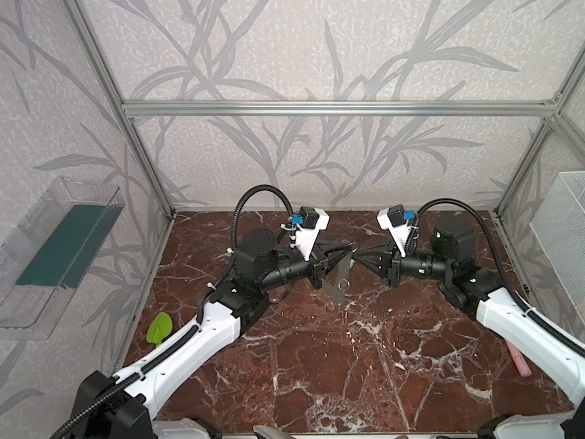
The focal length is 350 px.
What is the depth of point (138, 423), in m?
0.401
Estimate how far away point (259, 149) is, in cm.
108.9
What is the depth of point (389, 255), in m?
0.663
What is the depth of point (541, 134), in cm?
101.9
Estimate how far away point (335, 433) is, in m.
0.796
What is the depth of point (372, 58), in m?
0.887
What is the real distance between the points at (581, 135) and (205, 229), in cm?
112.9
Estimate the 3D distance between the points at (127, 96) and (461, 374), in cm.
114.3
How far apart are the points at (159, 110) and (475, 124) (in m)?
0.908
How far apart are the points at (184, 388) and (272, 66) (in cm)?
84.1
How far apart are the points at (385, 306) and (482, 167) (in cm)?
57.8
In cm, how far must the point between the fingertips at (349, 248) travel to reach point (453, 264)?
19.8
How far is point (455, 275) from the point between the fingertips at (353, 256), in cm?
20.1
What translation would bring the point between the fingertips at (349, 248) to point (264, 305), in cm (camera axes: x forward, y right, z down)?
-9.7, -15.4, 9.6
